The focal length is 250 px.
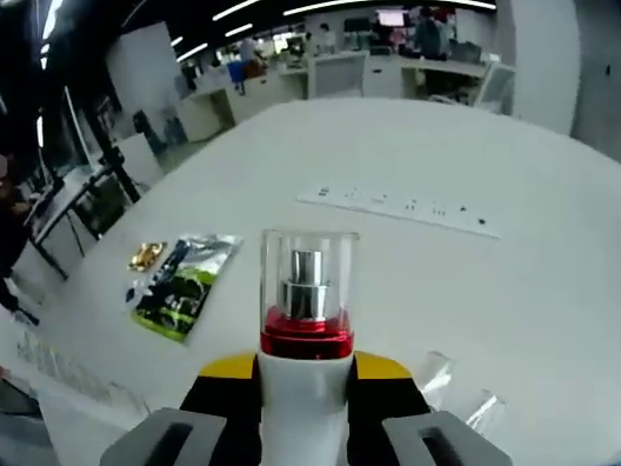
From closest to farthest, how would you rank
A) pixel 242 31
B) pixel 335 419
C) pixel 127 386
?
pixel 335 419
pixel 127 386
pixel 242 31

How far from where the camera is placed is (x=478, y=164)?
1.185ft

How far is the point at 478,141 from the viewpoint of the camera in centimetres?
42.5

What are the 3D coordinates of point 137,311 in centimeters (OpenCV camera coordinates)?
(-23.2, 10.3, 26.1)

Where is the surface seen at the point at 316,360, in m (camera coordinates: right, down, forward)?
(0.002, 0.047, 0.083)

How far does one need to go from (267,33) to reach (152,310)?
228.73 inches

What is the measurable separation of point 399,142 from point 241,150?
1.237 ft

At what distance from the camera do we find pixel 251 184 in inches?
17.17

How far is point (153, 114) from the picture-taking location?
325.9cm

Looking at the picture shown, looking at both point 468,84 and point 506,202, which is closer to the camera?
point 506,202

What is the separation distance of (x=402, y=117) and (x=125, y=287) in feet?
2.35

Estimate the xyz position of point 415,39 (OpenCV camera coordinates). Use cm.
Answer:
(156.2, -288.5, 260.4)

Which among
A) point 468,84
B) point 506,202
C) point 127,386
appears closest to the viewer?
point 127,386

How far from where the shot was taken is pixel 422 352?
6.91 inches

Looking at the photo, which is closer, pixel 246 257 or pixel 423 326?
pixel 423 326

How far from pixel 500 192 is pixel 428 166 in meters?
0.13

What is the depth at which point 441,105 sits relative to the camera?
2.097 feet

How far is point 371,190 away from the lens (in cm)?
35.2

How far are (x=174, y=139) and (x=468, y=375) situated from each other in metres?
4.52

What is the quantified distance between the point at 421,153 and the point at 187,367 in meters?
0.48

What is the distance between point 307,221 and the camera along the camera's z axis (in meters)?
0.33

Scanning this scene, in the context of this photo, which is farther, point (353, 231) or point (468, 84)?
point (468, 84)

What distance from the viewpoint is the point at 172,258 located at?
0.32 meters
